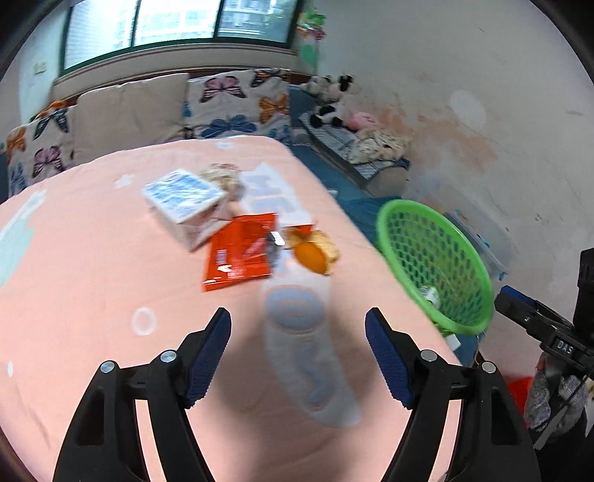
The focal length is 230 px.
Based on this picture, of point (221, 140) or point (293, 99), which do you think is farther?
point (293, 99)

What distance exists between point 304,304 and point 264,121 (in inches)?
42.28

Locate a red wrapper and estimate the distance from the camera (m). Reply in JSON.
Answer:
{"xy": [241, 255], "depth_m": 0.226}

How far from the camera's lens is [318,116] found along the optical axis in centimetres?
113.3

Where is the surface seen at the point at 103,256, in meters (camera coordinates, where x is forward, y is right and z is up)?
(0.198, -0.227, -0.004)

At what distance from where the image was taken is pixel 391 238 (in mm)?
438

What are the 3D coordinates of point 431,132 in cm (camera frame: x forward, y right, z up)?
(81.2, 62.6, 55.4)

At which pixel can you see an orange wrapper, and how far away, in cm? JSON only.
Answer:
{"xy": [314, 252], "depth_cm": 23.8}

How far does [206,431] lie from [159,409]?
122mm

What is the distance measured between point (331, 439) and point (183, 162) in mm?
447

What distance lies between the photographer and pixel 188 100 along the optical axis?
0.791m

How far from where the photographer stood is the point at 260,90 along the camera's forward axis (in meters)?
0.917

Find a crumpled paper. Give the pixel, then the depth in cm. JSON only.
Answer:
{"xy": [222, 176], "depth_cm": 26.7}

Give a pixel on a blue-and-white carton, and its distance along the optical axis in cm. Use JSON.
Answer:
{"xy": [184, 207], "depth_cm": 20.8}

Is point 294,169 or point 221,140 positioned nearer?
point 294,169

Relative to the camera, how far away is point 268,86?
36.35 inches

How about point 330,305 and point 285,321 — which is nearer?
point 285,321

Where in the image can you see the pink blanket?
(92, 267)

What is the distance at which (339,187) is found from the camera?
1.002 meters

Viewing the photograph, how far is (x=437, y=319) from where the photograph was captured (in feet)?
0.752

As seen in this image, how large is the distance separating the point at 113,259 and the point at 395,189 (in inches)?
43.39

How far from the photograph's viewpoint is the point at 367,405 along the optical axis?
0.159 m
